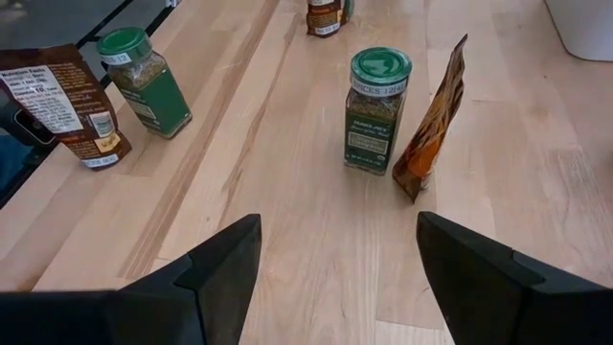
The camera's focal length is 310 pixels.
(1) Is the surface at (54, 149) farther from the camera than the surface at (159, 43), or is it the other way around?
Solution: The surface at (159, 43)
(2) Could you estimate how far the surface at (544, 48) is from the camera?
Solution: 0.394 metres
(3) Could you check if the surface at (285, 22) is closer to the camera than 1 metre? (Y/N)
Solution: Y
